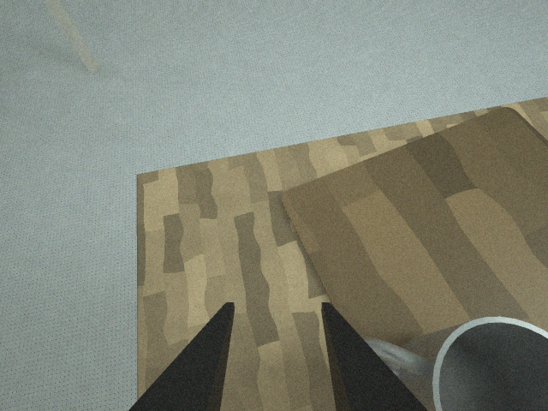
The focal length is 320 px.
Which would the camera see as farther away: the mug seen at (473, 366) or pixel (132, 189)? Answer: pixel (132, 189)
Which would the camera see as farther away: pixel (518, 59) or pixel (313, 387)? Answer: pixel (518, 59)
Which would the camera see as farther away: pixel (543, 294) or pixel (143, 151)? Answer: pixel (143, 151)
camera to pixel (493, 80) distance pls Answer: 1.50 metres
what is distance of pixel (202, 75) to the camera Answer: 1.61 metres
